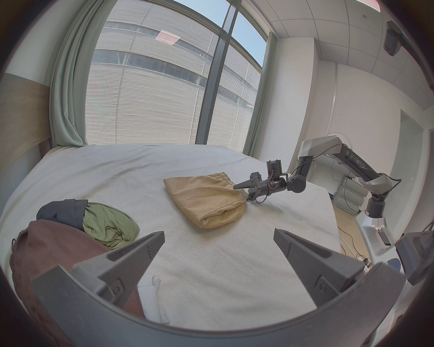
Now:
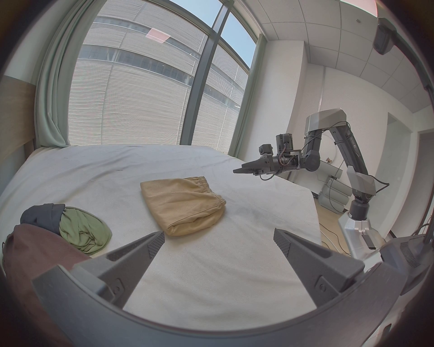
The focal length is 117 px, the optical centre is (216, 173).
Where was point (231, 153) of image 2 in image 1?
[245, 153]
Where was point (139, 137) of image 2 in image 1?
[155, 137]
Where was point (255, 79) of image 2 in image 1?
[268, 78]
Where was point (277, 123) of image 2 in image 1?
[291, 121]
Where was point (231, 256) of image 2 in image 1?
[257, 249]
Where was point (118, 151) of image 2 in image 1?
[136, 150]
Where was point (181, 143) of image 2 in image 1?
[196, 142]
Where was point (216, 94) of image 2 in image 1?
[228, 93]
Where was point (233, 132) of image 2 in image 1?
[247, 132]
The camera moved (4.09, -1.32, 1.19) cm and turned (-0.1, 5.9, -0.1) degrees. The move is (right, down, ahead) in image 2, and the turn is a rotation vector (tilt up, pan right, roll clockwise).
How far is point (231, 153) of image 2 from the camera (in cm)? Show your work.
Same point in image 1: (245, 153)
Lens distortion: small
Without the rotation = (245, 153) rotated by (0.1, -5.9, 0.1) degrees = (233, 153)
Shift in x = 233 - 231 = 2 px, too small to triangulate
Depth by eye: about 211.5 cm
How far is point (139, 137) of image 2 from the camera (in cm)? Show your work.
Same point in image 1: (155, 137)
Lens distortion: too large to triangulate
Depth by eye: about 107.1 cm
